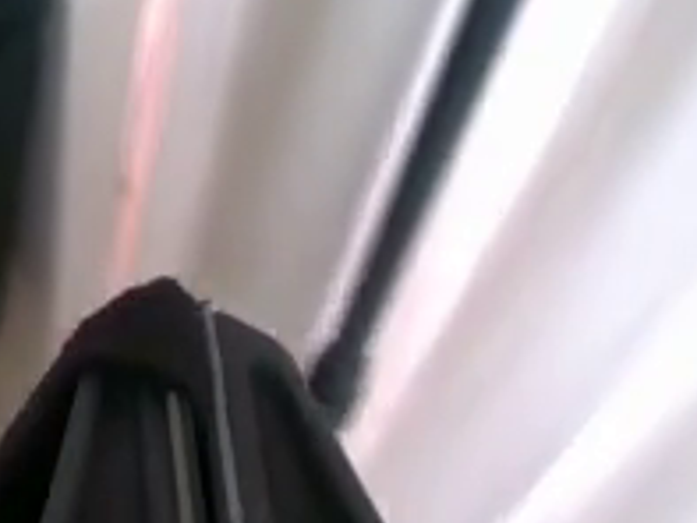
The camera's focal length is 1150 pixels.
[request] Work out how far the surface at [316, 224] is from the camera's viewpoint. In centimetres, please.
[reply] 84.4 centimetres.
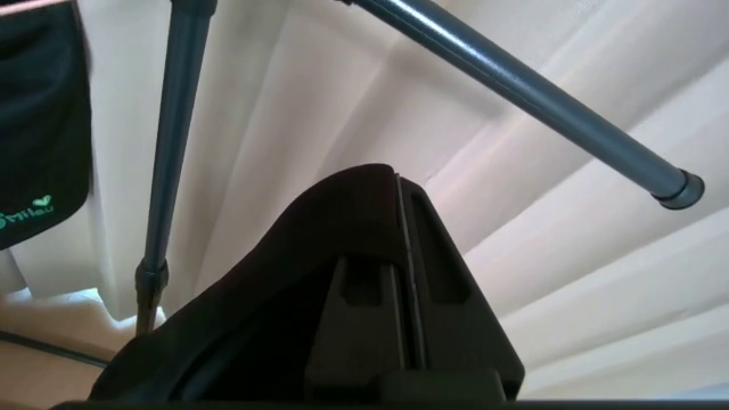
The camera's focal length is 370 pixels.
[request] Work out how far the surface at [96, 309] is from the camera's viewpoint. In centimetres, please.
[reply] 110.2 centimetres.
